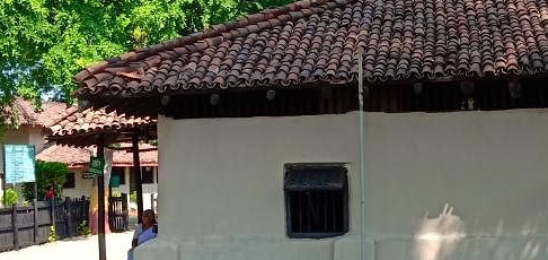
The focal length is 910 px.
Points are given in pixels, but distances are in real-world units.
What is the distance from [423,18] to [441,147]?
180cm

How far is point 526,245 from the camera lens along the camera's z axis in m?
9.92

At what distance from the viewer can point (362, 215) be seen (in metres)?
9.65

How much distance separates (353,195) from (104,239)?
632cm

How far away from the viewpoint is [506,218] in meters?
10.0

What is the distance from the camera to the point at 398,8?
1159 centimetres

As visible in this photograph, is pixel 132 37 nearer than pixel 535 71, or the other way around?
pixel 535 71

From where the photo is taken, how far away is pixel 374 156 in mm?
10321

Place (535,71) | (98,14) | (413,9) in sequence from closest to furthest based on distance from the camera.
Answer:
(535,71) → (413,9) → (98,14)

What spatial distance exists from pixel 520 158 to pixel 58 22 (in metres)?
17.2

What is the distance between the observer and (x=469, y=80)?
9585 mm

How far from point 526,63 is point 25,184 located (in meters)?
29.0

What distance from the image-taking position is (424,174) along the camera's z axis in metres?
10.2

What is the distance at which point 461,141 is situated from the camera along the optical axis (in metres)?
10.1

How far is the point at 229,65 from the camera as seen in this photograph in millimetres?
10405

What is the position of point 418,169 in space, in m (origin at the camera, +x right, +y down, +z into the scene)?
(1.64, 0.44, 10.21)

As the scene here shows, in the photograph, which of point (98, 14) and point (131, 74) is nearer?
point (131, 74)

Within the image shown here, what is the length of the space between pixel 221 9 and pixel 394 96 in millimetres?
15925

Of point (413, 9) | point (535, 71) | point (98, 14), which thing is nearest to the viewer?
point (535, 71)

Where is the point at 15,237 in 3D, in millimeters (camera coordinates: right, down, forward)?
(-6655, 2841, 24974)

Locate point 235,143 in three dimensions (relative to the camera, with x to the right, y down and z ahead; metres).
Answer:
(-0.43, 0.15, 10.66)

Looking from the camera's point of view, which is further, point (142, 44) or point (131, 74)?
point (142, 44)

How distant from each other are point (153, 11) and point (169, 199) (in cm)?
1389
